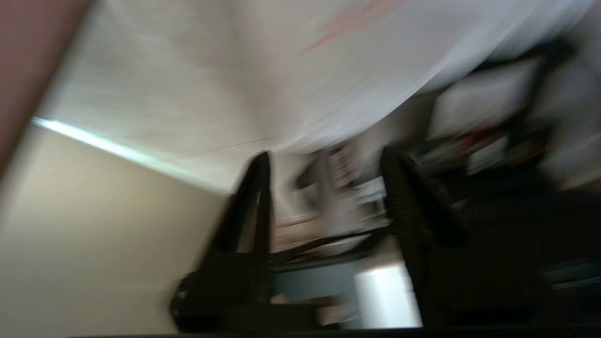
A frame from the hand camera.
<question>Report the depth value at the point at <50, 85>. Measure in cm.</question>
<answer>Approx. 36.2 cm.</answer>
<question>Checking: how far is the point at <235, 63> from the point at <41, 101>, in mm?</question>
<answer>Approx. 339 mm.</answer>
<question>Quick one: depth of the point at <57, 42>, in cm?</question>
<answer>Approx. 39.2 cm.</answer>
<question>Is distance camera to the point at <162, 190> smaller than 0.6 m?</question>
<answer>No.</answer>
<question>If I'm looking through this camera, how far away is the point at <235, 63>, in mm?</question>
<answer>Approx. 611 mm.</answer>
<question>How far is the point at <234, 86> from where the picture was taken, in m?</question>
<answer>Approx. 0.658 m.</answer>
